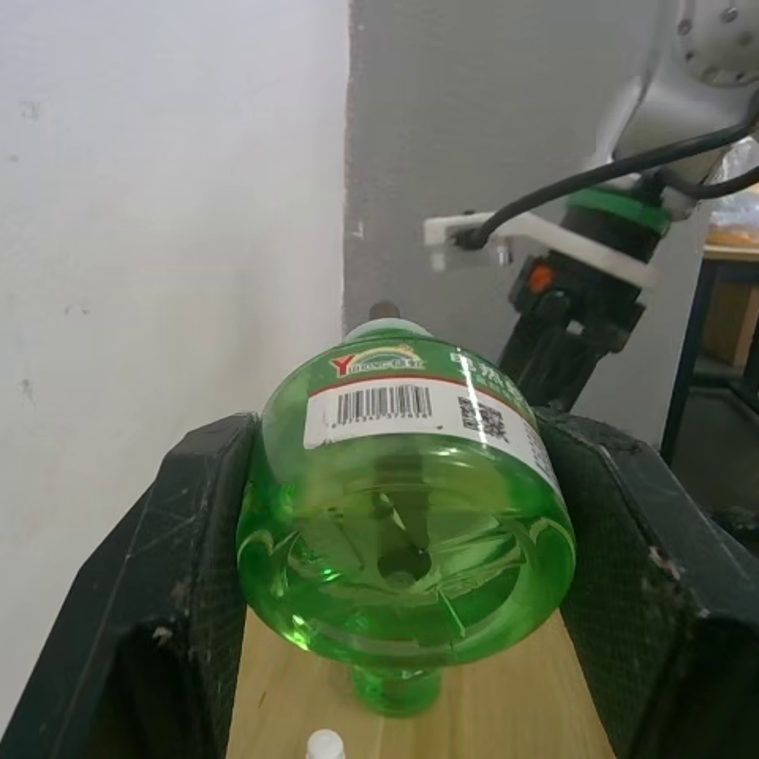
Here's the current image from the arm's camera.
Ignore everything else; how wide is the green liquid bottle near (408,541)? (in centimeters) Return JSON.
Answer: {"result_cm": 4.4}
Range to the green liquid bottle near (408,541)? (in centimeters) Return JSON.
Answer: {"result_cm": 7.6}
